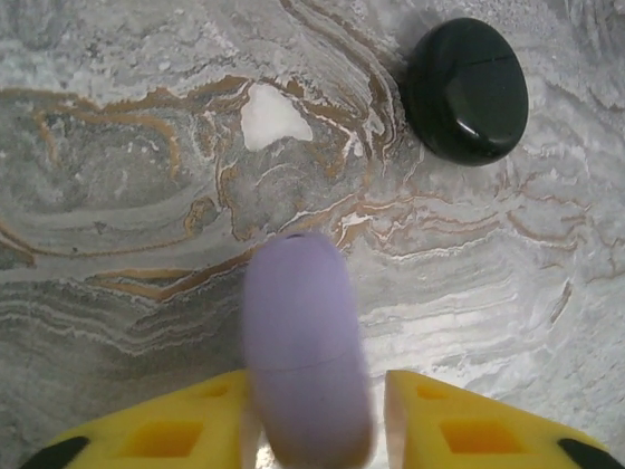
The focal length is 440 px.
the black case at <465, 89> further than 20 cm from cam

No

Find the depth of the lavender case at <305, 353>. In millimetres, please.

The lavender case at <305, 353> sits about 68 mm away.

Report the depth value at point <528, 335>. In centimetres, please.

The camera is 17.0 cm from point <528, 335>.

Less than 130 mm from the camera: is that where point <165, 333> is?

Yes

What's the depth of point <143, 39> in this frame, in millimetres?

I'd say 102 mm.

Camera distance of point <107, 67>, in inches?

About 3.8 in.

